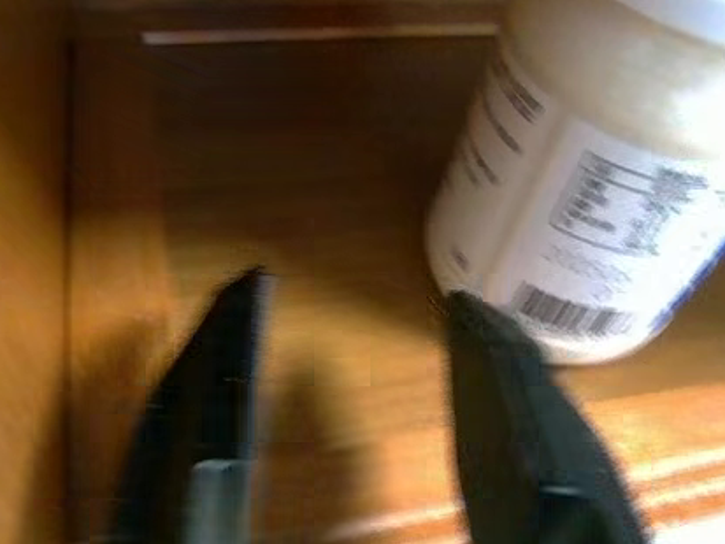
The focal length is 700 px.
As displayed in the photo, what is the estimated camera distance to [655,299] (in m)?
0.134

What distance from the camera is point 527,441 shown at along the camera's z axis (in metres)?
0.081

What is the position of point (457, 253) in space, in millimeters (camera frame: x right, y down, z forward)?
(18, -4, 132)

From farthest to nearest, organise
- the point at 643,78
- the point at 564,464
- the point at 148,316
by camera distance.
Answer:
the point at 148,316
the point at 643,78
the point at 564,464

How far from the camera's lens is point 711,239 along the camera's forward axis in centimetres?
12.3

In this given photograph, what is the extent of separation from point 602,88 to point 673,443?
76mm

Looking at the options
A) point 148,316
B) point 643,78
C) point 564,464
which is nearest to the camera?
point 564,464

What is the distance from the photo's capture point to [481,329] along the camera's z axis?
102 millimetres

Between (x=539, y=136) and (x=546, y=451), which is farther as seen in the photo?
(x=539, y=136)

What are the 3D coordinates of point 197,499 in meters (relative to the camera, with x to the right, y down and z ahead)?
(-0.016, 0.022, 0.067)

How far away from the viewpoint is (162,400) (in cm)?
8.1

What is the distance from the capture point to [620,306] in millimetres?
133

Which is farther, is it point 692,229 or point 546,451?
point 692,229

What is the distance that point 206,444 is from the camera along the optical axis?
0.071 metres

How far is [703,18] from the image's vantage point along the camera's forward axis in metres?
0.092

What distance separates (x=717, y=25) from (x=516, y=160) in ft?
0.126

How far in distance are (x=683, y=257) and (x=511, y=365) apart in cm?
5.1

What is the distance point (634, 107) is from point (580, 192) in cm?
1.8

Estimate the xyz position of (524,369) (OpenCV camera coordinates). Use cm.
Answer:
(2.1, 1.3, 9.3)

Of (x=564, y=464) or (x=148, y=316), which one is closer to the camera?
(x=564, y=464)

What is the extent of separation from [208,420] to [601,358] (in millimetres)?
91

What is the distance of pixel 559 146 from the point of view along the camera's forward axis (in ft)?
0.375
